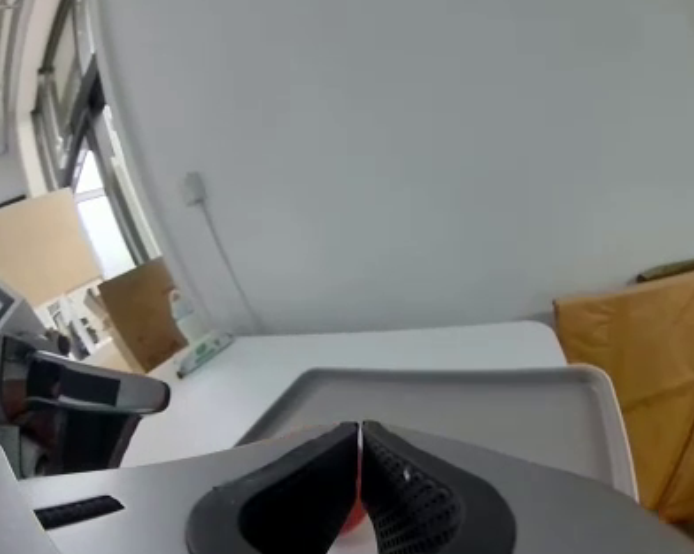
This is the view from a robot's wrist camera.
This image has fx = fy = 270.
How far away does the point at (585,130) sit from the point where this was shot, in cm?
34.3 centimetres, roughly.
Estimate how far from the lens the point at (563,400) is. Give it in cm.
Around 18.3 centimetres.
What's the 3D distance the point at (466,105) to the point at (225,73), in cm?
Estimated: 60.2 centimetres.
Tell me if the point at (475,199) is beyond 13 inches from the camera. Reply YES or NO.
YES
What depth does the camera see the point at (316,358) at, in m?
It's 0.496 metres away.
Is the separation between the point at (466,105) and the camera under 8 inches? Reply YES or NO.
NO
